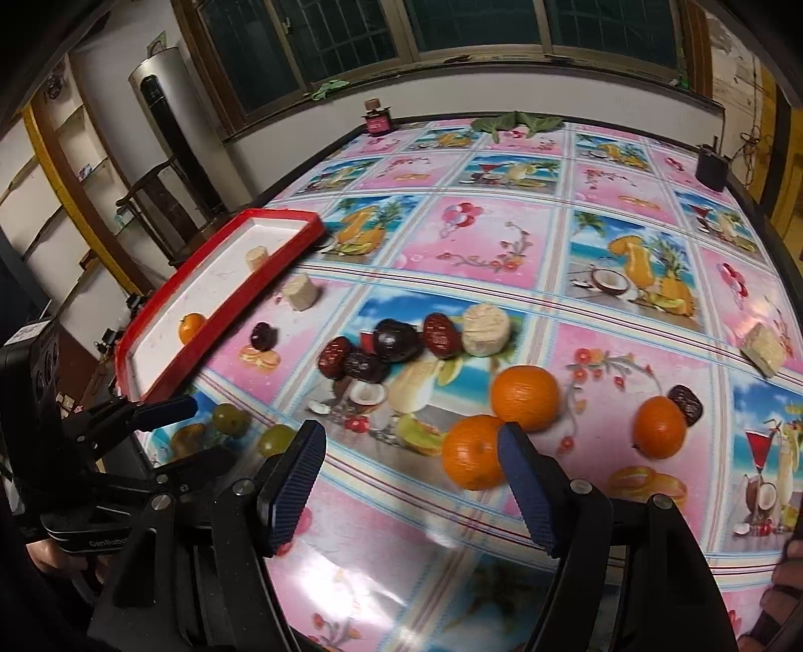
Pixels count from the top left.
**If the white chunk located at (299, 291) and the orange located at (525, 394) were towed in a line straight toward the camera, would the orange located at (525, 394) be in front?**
Yes.

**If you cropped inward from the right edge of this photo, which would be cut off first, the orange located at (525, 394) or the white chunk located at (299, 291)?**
The orange.

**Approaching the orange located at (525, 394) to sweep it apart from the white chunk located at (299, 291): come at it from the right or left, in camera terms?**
Left.

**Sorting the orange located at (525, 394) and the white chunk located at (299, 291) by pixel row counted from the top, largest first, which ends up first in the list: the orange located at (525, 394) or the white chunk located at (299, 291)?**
The orange.

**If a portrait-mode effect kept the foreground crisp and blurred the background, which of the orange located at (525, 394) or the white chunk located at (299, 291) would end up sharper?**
The orange.

